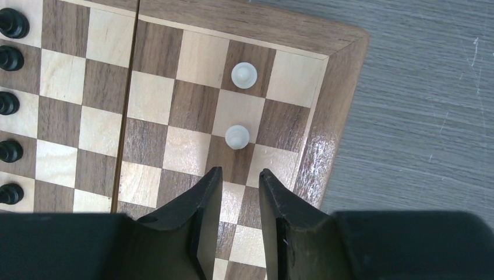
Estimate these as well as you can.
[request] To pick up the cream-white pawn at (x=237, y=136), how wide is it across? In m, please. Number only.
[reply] 0.016
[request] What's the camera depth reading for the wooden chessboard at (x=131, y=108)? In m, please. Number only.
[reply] 0.167
